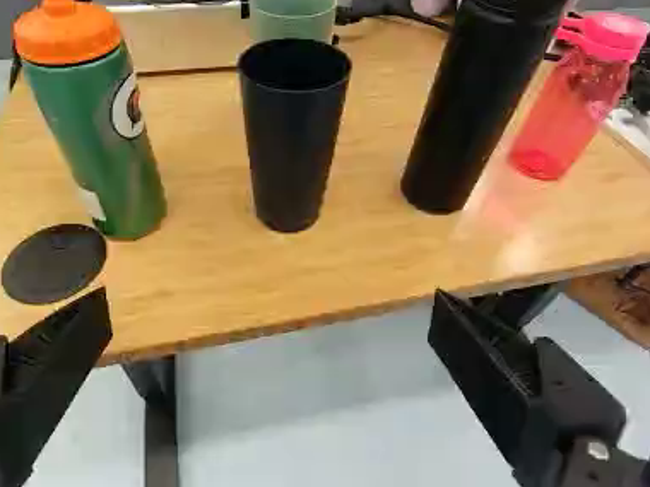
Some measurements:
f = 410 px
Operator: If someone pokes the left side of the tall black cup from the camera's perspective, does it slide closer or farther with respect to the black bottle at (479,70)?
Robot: closer
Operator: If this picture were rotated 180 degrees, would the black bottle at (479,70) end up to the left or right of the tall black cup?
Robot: left
